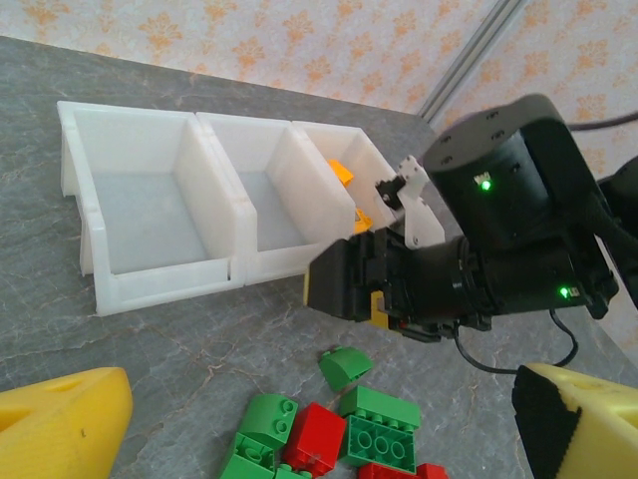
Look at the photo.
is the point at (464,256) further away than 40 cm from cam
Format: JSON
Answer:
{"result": false}
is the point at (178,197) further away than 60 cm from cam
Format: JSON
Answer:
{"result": false}
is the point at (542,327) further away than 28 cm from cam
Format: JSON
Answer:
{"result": true}
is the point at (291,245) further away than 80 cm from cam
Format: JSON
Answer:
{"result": false}
